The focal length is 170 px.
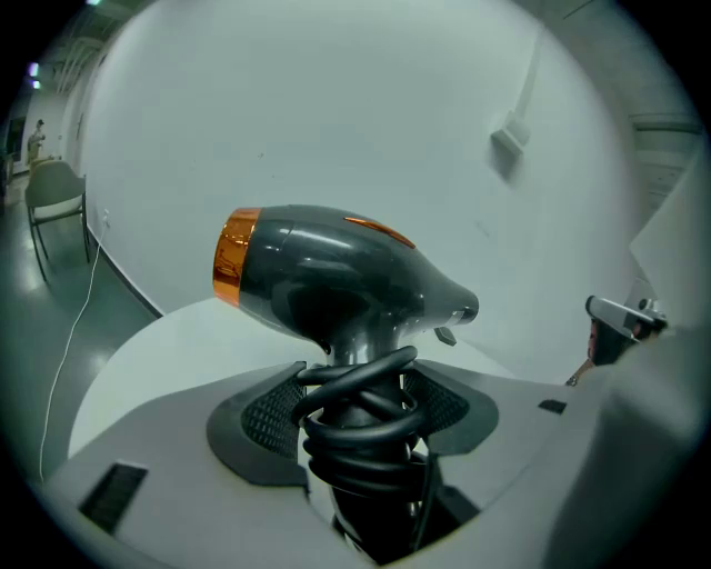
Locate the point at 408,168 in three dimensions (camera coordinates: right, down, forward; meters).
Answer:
(0.120, -0.263, 0.332)

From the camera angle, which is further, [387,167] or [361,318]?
[387,167]

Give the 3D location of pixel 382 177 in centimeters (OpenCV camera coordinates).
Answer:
(6.2, -24.2, 34.4)

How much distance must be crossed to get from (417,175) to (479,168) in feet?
0.557

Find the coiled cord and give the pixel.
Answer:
(360, 428)

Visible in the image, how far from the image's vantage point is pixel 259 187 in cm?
36.1

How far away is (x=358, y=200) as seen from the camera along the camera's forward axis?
370mm

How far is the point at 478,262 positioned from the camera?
0.413 metres

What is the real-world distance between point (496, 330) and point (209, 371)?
785 mm

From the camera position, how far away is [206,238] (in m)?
0.421

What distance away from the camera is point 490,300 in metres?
0.458

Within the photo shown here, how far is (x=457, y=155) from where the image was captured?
30.5cm

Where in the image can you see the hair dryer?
(333,283)

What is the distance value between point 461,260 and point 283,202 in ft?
1.614

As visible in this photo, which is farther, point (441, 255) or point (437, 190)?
point (441, 255)

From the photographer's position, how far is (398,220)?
1.261 feet

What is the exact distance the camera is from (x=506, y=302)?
18.04 inches

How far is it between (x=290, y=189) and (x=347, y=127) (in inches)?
7.79

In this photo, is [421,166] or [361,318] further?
[421,166]
